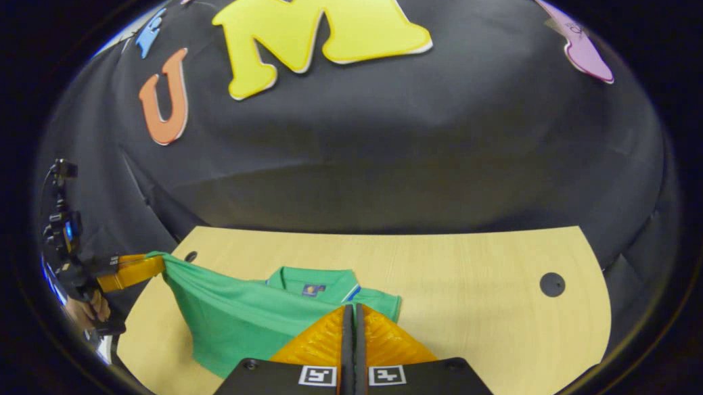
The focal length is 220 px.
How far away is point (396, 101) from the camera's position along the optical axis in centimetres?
27.2

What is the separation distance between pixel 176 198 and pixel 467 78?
84.7 cm

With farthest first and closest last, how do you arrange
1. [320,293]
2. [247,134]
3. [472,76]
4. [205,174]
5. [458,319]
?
1. [205,174]
2. [247,134]
3. [320,293]
4. [458,319]
5. [472,76]

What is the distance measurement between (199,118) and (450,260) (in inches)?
24.00

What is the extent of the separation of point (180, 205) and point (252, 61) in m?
0.604

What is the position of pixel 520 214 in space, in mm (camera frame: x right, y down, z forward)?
(320, 28, 319)

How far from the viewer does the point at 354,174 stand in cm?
36.5

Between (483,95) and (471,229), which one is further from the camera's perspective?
(471,229)

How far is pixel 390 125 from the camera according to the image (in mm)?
295

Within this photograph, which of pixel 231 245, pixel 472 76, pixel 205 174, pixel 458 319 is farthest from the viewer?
pixel 231 245

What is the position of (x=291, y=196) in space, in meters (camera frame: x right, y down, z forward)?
(-0.122, -0.003, 0.434)

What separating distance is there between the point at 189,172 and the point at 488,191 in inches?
27.33

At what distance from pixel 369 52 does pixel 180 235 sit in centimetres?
98.5

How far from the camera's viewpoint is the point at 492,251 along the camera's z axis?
1.080ft

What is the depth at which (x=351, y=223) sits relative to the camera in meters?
0.444

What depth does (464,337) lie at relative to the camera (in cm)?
20.7

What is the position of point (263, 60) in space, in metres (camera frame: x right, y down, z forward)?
(-0.147, -0.266, 0.274)

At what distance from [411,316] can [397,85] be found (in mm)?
371

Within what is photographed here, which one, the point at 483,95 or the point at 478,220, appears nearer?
the point at 483,95

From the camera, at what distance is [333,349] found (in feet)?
0.252

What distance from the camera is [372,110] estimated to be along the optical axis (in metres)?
0.290

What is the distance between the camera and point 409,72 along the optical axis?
0.788ft

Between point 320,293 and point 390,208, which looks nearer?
point 320,293
